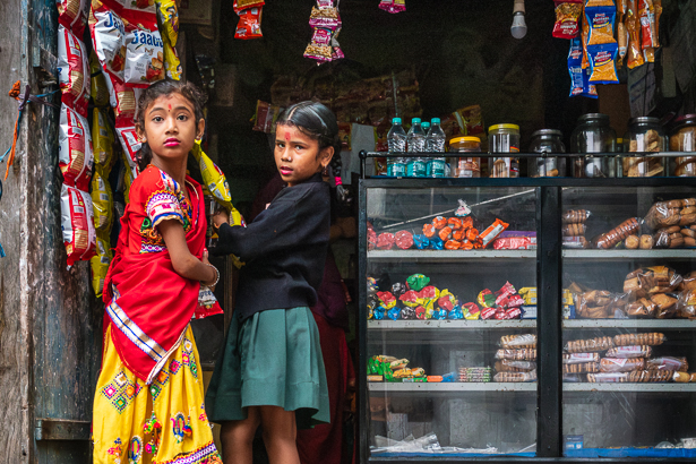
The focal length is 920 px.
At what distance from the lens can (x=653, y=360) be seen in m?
4.62

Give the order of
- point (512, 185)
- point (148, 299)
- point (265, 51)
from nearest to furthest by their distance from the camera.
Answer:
point (148, 299) < point (512, 185) < point (265, 51)

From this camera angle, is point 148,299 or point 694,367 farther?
point 694,367

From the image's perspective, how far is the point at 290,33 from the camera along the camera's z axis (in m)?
5.68

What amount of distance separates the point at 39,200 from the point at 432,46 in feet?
9.96

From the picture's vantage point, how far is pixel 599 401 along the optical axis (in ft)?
15.6

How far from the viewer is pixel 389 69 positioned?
5.67 meters

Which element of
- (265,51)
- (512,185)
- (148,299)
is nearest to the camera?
(148,299)

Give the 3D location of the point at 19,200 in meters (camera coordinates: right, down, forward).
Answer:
(-1.19, -0.11, 3.38)

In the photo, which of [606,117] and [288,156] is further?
[606,117]

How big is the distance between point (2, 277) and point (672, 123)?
11.1ft

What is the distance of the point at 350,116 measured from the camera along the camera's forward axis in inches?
215

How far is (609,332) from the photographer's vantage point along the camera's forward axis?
15.4 ft

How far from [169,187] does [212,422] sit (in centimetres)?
97

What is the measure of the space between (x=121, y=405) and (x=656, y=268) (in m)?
2.91

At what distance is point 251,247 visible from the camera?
11.5ft

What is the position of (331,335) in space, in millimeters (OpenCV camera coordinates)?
(-86, 532, 4705)

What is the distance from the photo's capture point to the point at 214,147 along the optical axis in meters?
5.36

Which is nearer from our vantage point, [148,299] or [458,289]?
[148,299]

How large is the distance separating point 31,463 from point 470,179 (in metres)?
2.45

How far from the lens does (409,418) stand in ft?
15.8

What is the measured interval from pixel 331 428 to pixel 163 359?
1.72m

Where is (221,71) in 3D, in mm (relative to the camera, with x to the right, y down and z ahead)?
(-741, -939, 5428)
